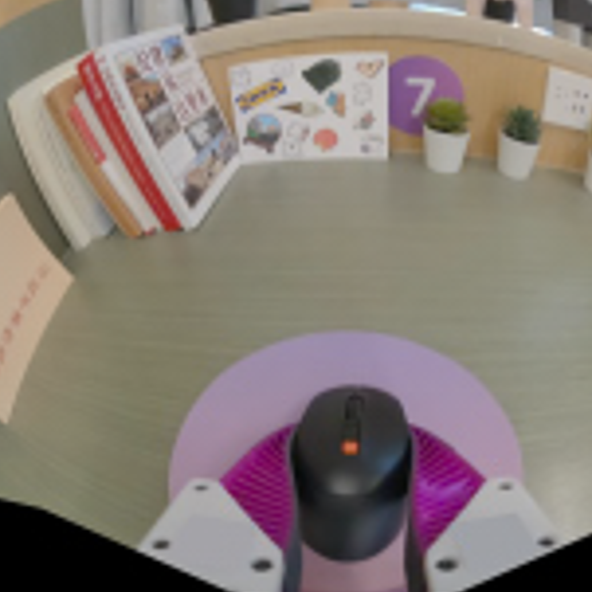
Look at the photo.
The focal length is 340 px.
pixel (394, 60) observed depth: 13.6in
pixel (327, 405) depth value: 5.6in
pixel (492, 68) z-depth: 12.4in
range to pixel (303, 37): 13.6in
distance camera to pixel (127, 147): 12.1in
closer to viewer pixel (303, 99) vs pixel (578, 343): Pixel (578, 343)
